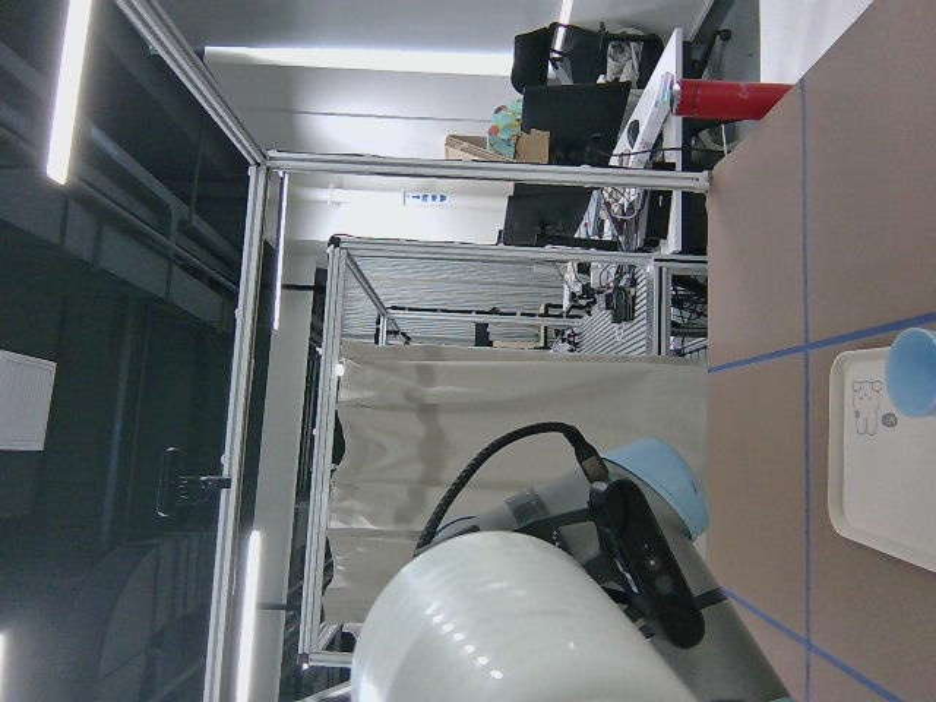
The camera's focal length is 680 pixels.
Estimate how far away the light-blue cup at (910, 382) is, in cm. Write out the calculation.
True size ≈ 7.5 cm
Edge pixels: (910, 329), (910, 416)
Size in the image = 416 − 329 = 87 px
Distance from the camera = focal length × true size ÷ size in the image = 680 × 7.5 ÷ 87 = 58.6 cm
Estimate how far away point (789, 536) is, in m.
0.964
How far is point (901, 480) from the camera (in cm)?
71.6
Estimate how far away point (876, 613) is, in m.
0.749
